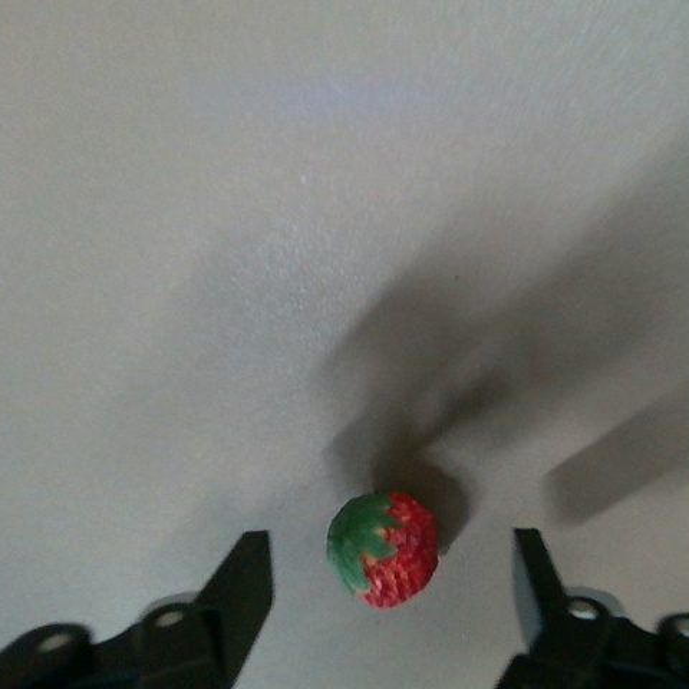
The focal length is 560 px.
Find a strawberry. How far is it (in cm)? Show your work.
Position in the image: (382, 538)
Opposite edges: (382, 494), (382, 606)
Apparent size = 606 − 494 = 112 px
Physical size ≈ 3.0 cm
Depth = focal length × physical size / apparent size = 560 × 3.0 / 112 = 15.0 cm
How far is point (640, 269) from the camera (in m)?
0.136
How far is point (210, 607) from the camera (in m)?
0.116
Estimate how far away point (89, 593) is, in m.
0.219
